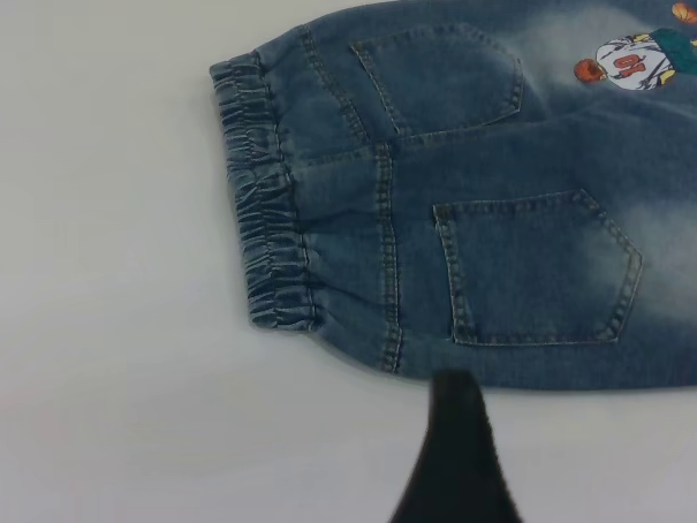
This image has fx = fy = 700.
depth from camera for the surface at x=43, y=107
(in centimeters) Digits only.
56.3
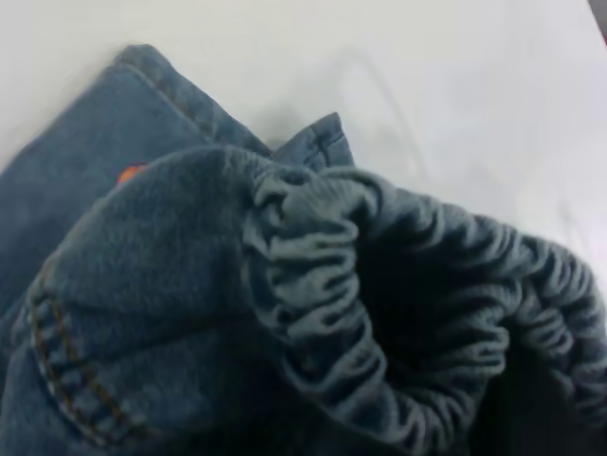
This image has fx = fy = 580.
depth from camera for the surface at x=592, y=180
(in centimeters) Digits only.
48.8
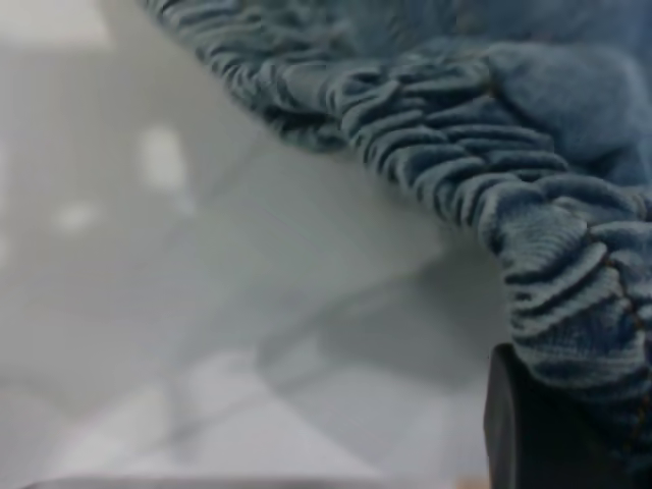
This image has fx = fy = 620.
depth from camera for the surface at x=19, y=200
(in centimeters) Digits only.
22.1
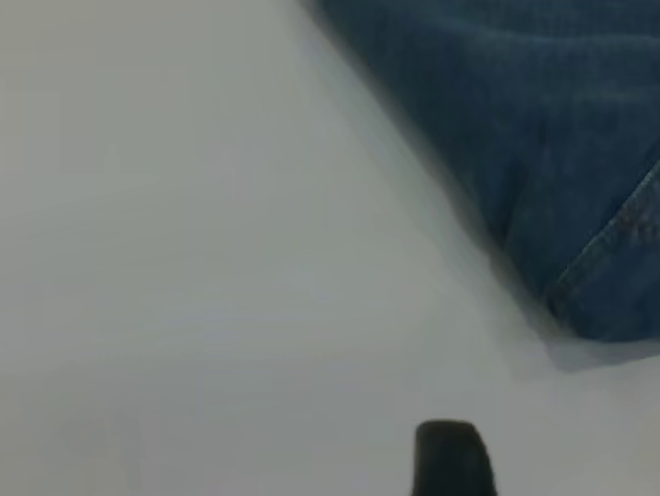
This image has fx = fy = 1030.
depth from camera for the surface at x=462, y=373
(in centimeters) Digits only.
46.5
